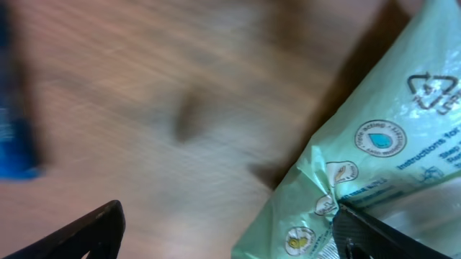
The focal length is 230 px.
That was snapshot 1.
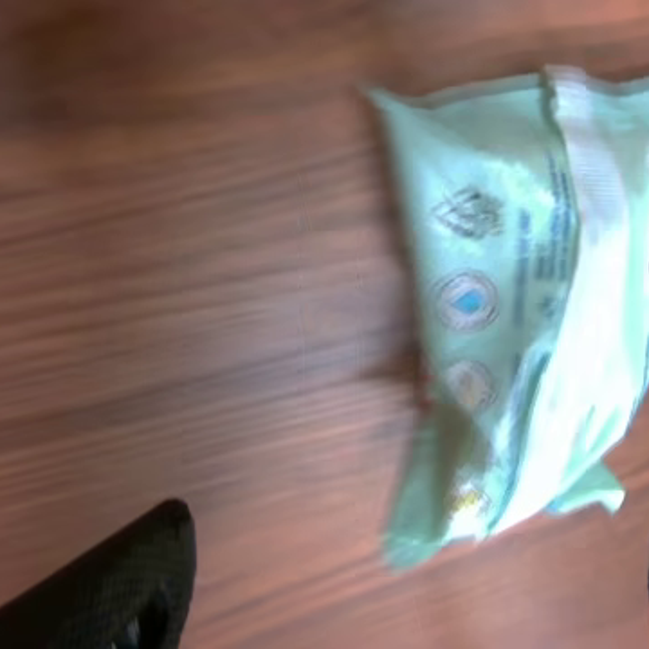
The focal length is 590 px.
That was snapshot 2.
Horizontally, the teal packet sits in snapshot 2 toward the right.
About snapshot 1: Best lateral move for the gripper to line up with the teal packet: right.
